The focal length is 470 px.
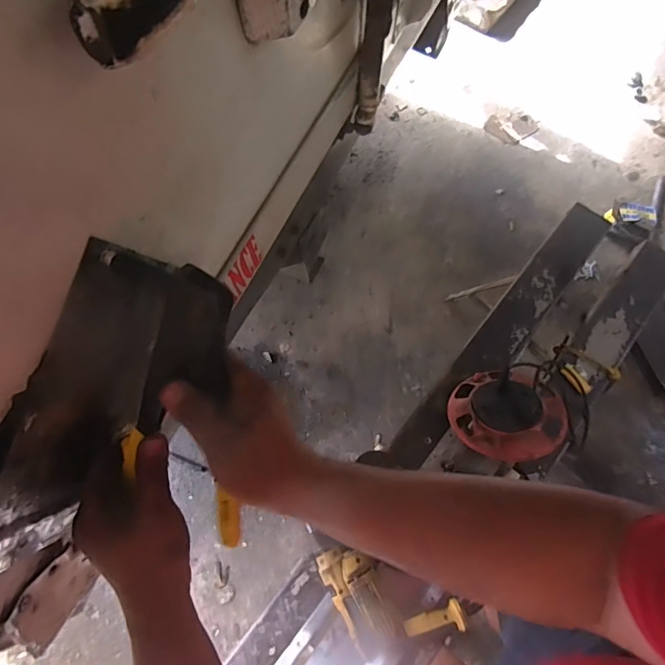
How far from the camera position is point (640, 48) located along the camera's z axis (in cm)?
179.5

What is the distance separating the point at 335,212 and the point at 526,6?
119.2 centimetres

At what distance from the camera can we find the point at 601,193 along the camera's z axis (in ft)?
5.455

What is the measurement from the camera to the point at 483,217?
5.202ft

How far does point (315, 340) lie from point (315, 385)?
14.3 cm

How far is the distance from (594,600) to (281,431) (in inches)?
9.80

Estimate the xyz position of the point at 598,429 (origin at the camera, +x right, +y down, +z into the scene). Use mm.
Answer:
(777, 284, 1375)

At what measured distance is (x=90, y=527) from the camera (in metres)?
0.362

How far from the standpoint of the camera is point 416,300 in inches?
59.84

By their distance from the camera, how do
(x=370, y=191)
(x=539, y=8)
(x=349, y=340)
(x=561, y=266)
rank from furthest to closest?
(x=539, y=8)
(x=370, y=191)
(x=349, y=340)
(x=561, y=266)

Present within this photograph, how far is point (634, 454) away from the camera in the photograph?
4.469 feet

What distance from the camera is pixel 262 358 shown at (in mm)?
1458

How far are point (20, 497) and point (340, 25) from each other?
0.547m

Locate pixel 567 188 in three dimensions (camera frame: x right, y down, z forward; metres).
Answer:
(0.837, -0.513, 1.675)

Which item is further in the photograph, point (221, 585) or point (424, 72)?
point (424, 72)

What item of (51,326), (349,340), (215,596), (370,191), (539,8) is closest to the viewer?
(51,326)

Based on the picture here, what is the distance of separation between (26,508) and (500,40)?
211.0 cm

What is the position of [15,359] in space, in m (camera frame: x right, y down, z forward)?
(-0.194, 0.017, 0.288)

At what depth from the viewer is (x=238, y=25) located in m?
0.344

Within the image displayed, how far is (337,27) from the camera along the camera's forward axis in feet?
1.696

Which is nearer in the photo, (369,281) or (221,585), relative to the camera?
(221,585)

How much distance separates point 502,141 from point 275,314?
103.8 cm

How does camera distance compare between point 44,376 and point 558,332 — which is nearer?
point 44,376
